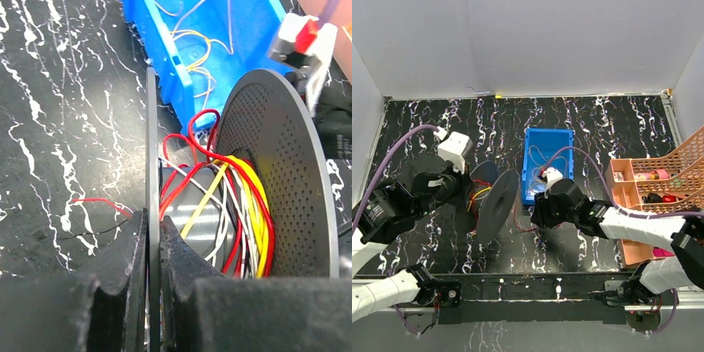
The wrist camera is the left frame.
Input: Report the depth value at the black spool at <282, 169>.
Output: 6.0 inches
Input: If you measured from the camera, how much farther would the point at <54, 186> be than the point at <241, 257>?
Output: 9.7 inches
Input: Between the black spool at <282, 169> and the point at <211, 127>, how far is it?
Output: 10.8 inches
Input: Distance of the point at <207, 180> from the lens?
Output: 7.1 inches
Input: Camera distance of the point at <55, 209>?
Output: 16.0 inches
Input: Tell me how far into the scene the point at <211, 127> sits, measured from the camera.
Output: 16.5 inches
